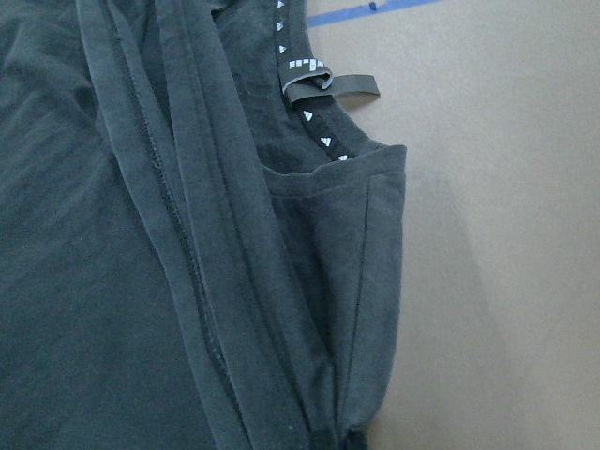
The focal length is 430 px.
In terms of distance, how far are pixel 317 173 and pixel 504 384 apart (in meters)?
0.129

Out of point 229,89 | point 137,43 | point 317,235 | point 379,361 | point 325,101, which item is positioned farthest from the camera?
point 137,43

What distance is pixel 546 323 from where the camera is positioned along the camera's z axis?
0.200 metres

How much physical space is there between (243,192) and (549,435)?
17.1 centimetres

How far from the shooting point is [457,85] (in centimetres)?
25.7

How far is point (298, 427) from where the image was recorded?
165 mm

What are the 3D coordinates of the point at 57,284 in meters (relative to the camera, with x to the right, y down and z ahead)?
(-0.135, 0.034, 0.239)

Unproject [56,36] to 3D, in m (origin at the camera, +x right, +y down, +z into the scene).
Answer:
(-0.164, -0.126, 0.290)

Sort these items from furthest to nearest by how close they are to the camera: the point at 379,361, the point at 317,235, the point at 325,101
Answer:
1. the point at 325,101
2. the point at 317,235
3. the point at 379,361

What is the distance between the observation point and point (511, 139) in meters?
0.240

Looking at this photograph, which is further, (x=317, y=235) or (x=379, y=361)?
(x=317, y=235)

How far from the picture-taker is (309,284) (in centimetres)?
20.3

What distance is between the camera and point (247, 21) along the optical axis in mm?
288

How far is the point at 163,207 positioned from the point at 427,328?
0.488 feet

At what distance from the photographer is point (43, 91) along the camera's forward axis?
0.915 feet

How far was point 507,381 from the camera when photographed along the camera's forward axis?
0.633ft

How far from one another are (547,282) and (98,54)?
0.285m

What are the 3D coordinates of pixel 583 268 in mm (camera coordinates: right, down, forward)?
(136, 22, 208)

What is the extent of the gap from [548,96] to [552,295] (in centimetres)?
11.7

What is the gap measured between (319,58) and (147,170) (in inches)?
5.04

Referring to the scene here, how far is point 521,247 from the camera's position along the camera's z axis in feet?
0.706

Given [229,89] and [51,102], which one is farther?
[51,102]

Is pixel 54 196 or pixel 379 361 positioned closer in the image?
pixel 379 361
